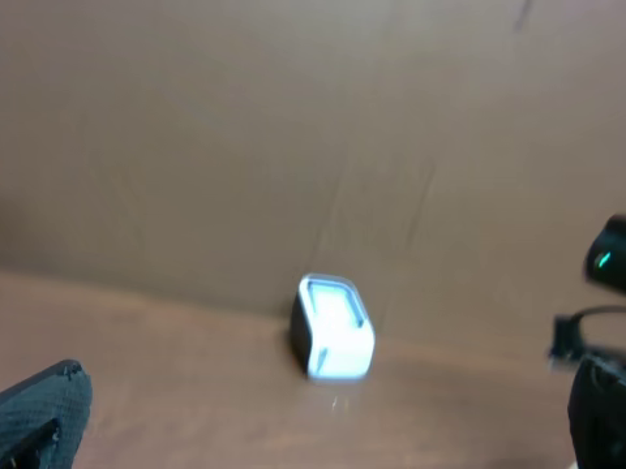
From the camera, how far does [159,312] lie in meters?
0.584

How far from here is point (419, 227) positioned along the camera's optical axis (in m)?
0.670

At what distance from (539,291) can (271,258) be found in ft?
1.561

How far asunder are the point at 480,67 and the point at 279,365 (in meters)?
0.508

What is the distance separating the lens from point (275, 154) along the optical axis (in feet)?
1.976

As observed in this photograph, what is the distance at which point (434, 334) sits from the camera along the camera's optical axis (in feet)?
2.388

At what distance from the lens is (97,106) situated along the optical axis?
0.550 m

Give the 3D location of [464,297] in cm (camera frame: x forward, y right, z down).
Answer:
(71.9, 25.9, 10.8)

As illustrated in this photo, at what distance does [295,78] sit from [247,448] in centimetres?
45.4

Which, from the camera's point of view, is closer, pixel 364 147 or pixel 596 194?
pixel 364 147

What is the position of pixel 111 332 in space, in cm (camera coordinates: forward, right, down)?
(50.7, -24.2, 11.8)

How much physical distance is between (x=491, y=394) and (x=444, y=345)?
0.128m

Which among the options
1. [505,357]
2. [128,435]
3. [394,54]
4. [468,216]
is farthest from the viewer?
[505,357]

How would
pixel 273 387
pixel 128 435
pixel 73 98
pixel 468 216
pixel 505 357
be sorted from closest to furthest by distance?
1. pixel 128 435
2. pixel 273 387
3. pixel 73 98
4. pixel 468 216
5. pixel 505 357

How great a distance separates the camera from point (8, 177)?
21.92 inches

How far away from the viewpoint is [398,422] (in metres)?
0.492

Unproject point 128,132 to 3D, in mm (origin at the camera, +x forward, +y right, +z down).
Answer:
(565, -246, -137)

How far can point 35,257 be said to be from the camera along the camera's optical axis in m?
0.588

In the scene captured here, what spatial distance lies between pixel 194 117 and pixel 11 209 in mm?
277

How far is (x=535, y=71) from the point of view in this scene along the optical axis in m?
0.631

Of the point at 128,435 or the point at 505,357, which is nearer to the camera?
the point at 128,435

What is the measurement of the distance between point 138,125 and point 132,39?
0.106 m

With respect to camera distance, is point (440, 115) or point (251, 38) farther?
point (440, 115)
